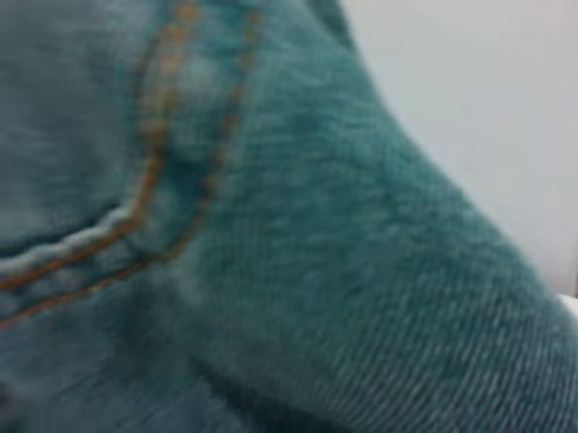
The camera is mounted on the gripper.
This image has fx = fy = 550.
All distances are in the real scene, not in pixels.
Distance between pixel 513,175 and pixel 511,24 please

17.6 centimetres

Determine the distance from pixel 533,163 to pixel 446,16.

21.5 centimetres

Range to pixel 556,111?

62.6 centimetres

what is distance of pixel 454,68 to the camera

69.8 centimetres

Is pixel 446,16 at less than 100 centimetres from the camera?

Yes

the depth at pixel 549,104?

63.0 centimetres

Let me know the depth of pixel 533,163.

64.9 centimetres

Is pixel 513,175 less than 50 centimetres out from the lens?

No

